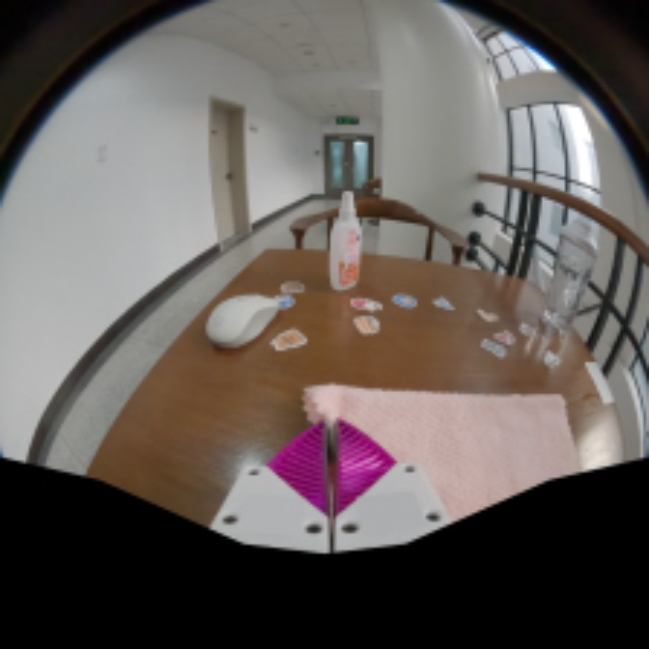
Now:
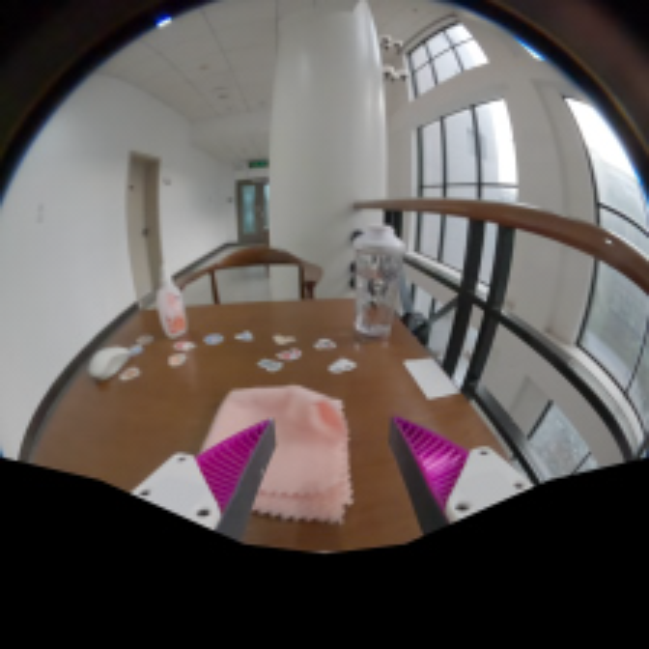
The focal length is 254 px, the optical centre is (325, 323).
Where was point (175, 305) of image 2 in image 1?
[354, 247]
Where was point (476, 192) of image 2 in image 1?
[564, 186]
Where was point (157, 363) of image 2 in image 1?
[334, 327]
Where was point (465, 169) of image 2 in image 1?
[553, 161]
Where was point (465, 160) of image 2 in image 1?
[554, 153]
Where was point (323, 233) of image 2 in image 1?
[444, 197]
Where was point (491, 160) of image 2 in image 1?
[577, 160]
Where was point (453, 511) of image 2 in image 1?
on the gripper
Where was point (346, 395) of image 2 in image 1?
[565, 393]
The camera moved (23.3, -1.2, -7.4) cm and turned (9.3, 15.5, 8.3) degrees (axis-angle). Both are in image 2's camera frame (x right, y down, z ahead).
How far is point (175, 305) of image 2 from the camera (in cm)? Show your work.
Match in image 1: (354, 247)
Lens distortion: too large to triangulate
Depth by eye ≈ 44.2 cm
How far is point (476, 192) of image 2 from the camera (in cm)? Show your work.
Match in image 1: (564, 186)
Lens distortion: too large to triangulate
Depth by eye ≈ 341.9 cm
